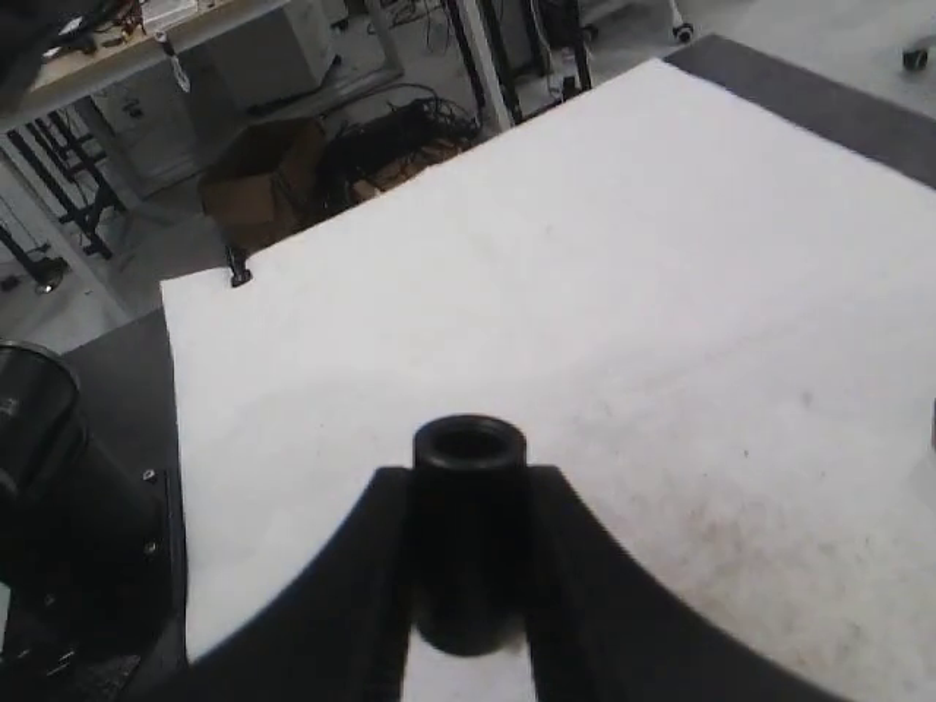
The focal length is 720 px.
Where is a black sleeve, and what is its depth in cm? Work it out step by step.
Location: (468, 534)
Edges: (471, 414), (471, 655)
Span in pixels = 655 - 414 = 241 px
Real span ≈ 3.7 cm
Distance = focal length · real span / span in pixels = 720 · 3.7 / 241 = 11.1 cm
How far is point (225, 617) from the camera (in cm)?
45.4
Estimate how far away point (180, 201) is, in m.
2.693
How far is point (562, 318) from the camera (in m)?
0.562
